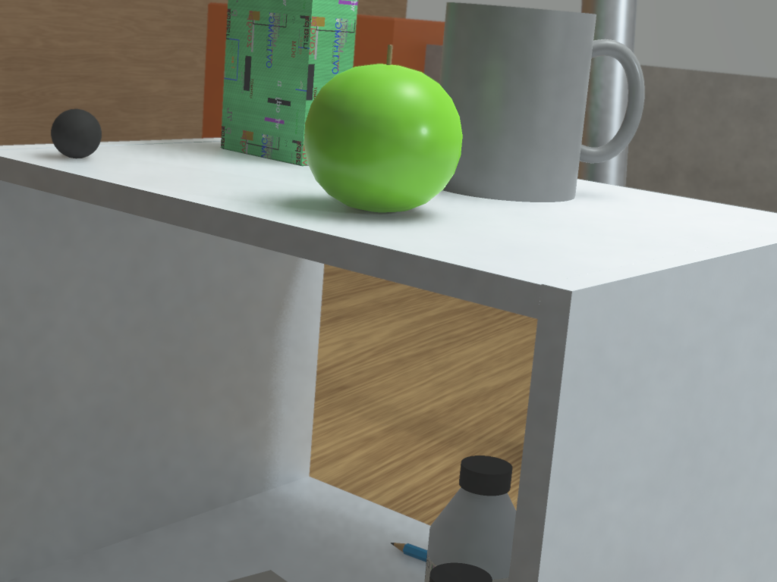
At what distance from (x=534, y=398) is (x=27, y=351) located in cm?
41.7

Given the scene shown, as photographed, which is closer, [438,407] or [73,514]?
[73,514]

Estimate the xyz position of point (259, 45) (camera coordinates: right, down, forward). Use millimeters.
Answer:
(-85, -163, 805)

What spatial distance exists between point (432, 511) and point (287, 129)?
38.9cm

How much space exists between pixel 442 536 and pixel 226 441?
0.997 ft

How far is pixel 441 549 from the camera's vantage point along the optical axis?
2.291ft

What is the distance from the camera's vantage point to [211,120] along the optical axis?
2540mm

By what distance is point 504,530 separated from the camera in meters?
0.695

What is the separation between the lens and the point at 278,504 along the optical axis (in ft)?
3.224

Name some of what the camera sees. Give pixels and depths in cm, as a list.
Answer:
- ball [76, 133]: 72.3 cm
- bottle [476, 520]: 69.3 cm

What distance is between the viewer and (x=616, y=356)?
1.719 ft

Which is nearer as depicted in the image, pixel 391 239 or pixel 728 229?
pixel 391 239

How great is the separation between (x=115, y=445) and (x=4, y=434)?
96 mm

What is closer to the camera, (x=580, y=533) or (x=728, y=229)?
(x=580, y=533)

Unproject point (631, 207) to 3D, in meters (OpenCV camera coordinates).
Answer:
(0.145, -0.050, 0.729)

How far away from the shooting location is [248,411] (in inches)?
38.22

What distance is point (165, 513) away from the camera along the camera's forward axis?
92.2cm

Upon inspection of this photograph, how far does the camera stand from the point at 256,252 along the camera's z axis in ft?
3.088
